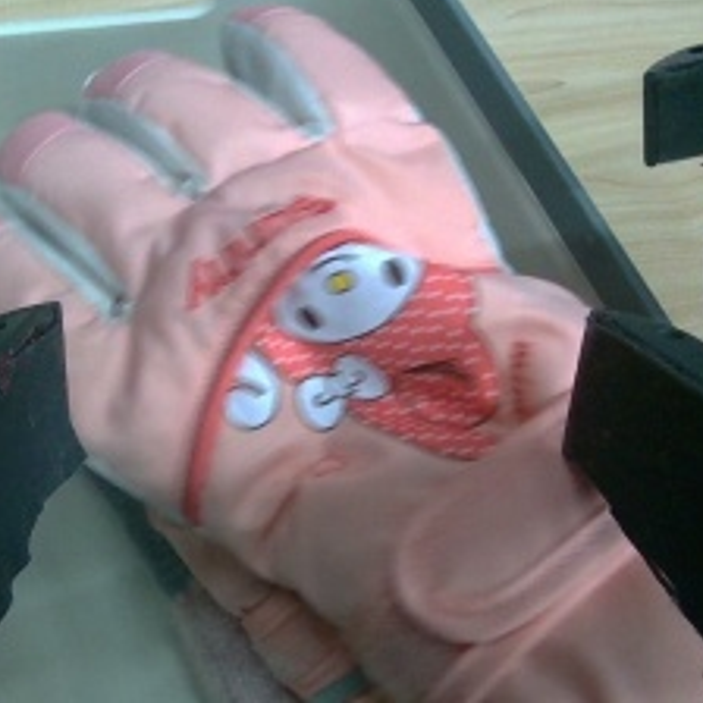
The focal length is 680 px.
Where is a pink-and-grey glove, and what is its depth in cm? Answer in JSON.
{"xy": [324, 359], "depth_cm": 12.0}
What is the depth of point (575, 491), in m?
0.095
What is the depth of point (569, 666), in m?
0.099
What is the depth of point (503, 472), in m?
0.105
